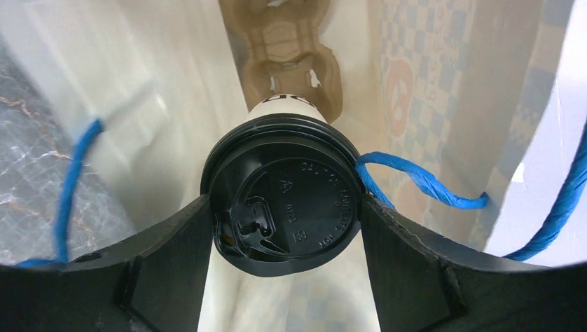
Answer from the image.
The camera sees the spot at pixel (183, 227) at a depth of 10 centimetres.
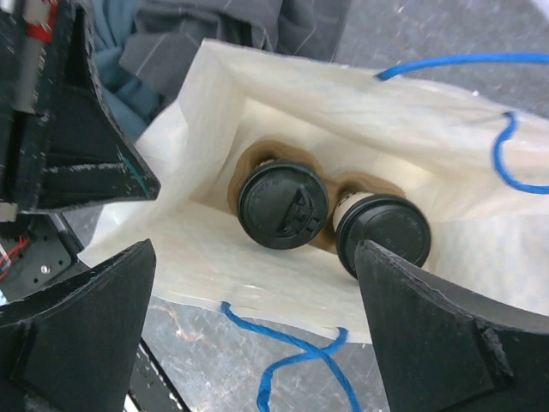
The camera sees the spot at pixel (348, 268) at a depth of 35 centimetres.
